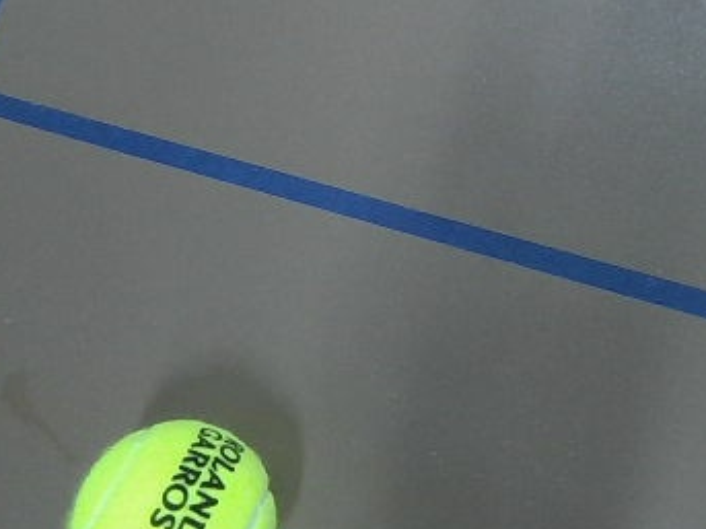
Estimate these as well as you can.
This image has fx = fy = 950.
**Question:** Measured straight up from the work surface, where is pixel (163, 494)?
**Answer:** 2.5 inches

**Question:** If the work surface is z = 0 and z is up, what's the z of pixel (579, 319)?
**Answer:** 0.0 inches

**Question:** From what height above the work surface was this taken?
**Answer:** 14.5 inches

